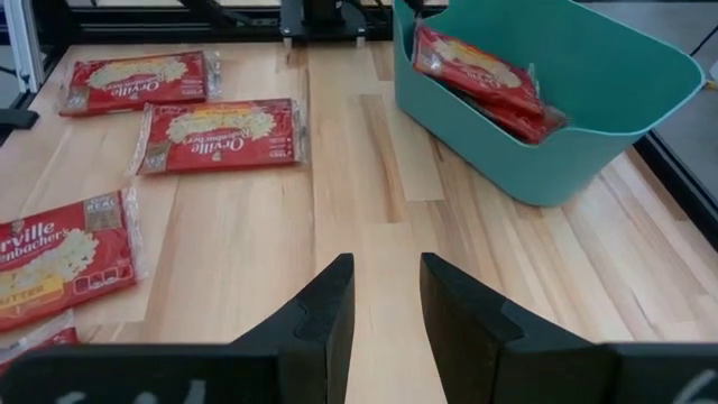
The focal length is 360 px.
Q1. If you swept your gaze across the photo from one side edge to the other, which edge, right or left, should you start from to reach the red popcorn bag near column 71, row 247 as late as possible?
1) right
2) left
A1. 1

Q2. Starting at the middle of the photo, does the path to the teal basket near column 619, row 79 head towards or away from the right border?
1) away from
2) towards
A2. 2

